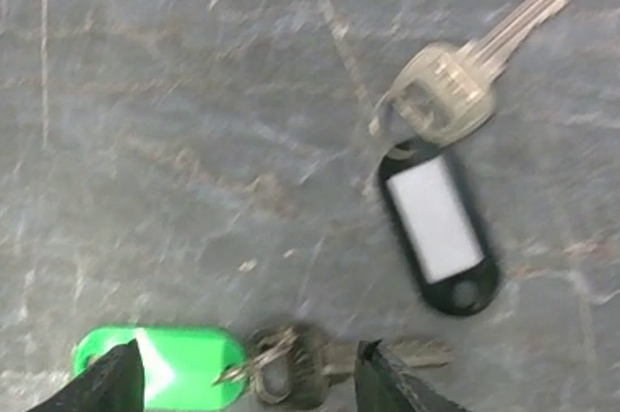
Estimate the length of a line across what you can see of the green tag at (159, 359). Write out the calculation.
True size: about 2.2 cm
Opposite edges: (158, 408), (160, 327)
Size in the image = sqrt((160 - 158)^2 + (408 - 327)^2) = 81 px
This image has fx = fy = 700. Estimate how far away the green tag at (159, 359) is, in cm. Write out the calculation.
Depth = focal length * true size / size in the image = 700 * 2.2 / 81 = 19.0 cm
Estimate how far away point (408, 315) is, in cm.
18.5
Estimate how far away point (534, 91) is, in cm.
18.2
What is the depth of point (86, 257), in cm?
19.7
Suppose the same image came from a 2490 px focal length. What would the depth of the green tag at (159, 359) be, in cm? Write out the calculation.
Depth = focal length * true size / size in the image = 2490 * 2.2 / 81 = 67.6 cm
